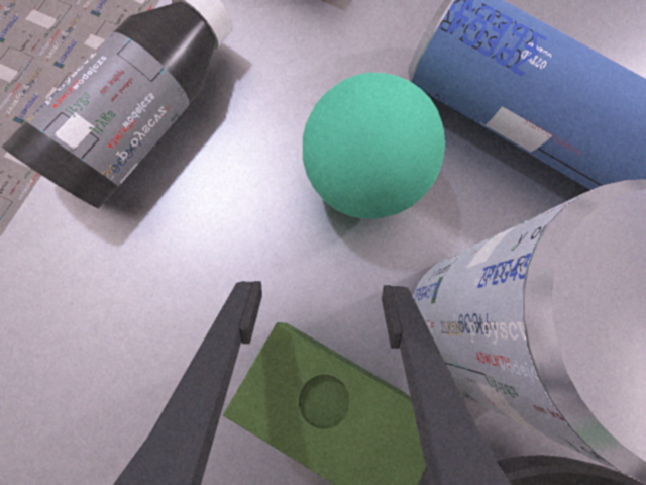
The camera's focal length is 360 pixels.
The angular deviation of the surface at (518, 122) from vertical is 10 degrees.
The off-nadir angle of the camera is 13 degrees.
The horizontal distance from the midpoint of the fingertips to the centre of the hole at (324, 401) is 3.6 centimetres.
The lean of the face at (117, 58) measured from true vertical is 87 degrees.
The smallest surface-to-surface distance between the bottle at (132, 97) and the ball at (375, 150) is 6.5 centimetres.
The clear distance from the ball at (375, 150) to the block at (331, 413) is 5.8 centimetres.
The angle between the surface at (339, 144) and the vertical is 53 degrees.
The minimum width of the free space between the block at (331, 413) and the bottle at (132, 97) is 10.8 centimetres.
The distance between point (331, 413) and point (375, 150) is 9.9 centimetres.
